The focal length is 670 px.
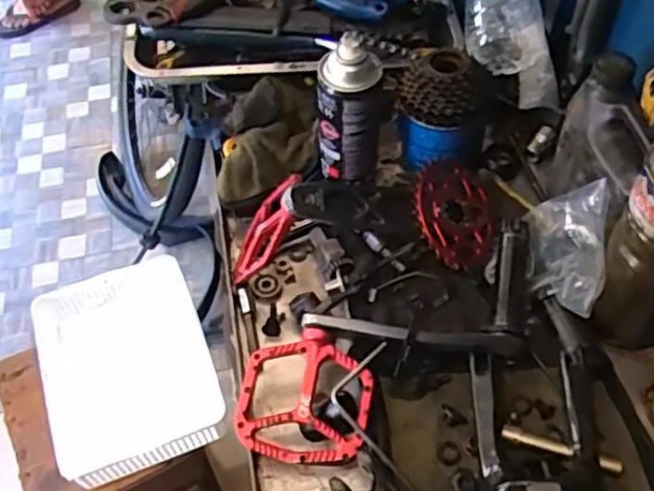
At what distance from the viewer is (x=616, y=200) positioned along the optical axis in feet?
1.895

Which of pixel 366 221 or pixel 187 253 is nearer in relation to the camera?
pixel 366 221

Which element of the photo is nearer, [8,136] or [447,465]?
[447,465]

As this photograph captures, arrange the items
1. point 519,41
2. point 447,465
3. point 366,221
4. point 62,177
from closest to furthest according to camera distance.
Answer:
point 447,465
point 366,221
point 519,41
point 62,177

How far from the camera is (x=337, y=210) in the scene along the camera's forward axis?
0.646 metres

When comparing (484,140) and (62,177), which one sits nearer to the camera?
(484,140)

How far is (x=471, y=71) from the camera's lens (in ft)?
2.243

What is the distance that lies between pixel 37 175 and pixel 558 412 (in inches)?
70.38

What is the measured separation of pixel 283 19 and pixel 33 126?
5.101ft

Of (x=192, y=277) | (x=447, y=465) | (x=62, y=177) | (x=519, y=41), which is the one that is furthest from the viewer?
(x=62, y=177)

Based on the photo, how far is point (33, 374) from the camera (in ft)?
3.821

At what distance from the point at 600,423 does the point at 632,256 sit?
0.512 ft

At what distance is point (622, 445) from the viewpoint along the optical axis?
1.904 feet

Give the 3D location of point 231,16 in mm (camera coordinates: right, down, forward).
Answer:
(-110, -265, 783)

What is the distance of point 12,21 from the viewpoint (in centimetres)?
234.8

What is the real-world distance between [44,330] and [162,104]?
0.871m

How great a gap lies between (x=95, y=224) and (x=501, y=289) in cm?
145.9

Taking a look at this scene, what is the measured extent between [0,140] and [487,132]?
1.733 metres

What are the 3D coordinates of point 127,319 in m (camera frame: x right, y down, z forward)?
(-0.362, 0.133, 1.233)

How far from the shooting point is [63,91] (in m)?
2.165

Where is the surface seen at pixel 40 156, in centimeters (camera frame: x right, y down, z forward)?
(-84.8, -26.2, 201.7)

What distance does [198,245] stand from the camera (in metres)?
1.786

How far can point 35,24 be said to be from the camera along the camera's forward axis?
2.322 metres
